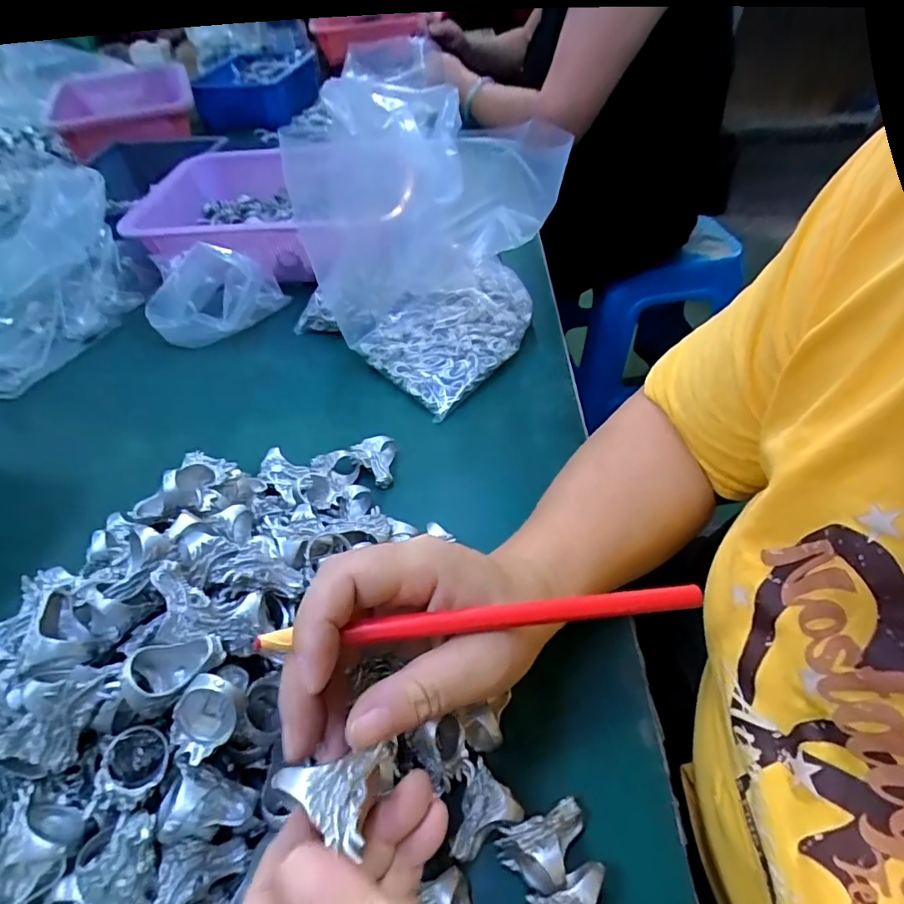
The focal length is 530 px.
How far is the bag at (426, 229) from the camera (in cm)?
44.1
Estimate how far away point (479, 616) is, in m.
0.200
